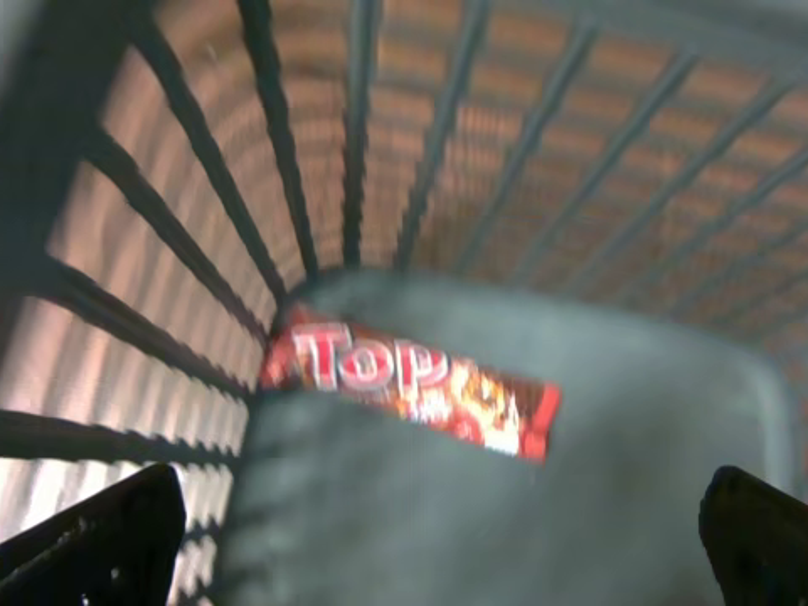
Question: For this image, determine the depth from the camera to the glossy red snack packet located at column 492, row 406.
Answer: about 0.337 m

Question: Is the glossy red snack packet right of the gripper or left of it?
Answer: right

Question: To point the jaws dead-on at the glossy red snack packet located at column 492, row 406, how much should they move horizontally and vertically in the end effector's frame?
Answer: 0.034 m right / 0.133 m down

